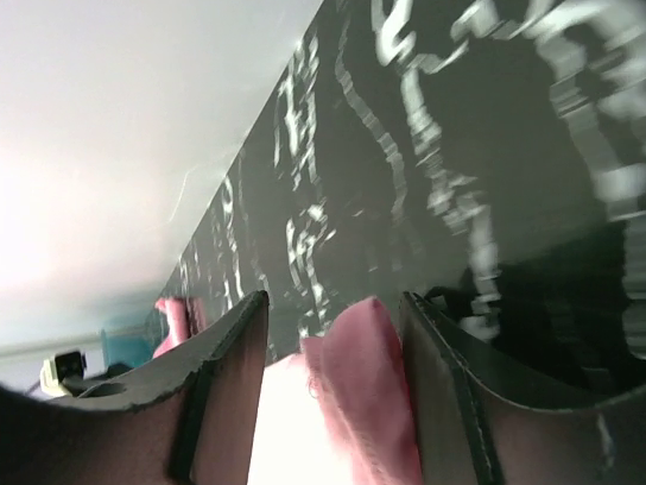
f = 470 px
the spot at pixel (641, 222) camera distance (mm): 85
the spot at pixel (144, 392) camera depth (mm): 70
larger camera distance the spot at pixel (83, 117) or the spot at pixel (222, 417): spot at pixel (83, 117)
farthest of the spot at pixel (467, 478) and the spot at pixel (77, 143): spot at pixel (77, 143)
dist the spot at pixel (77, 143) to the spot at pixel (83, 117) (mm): 28
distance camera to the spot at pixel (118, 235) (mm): 420
